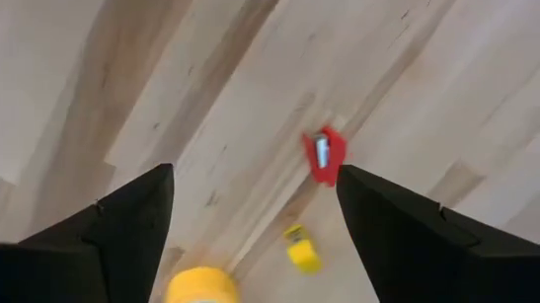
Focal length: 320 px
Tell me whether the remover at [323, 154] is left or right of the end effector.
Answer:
Right!
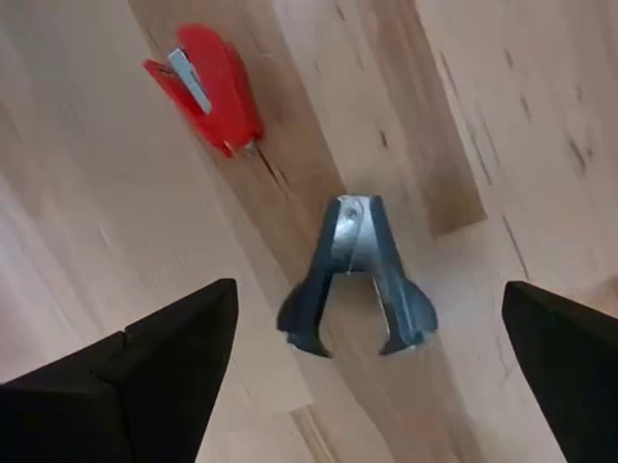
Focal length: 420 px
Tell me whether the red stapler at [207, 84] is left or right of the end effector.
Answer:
Left!
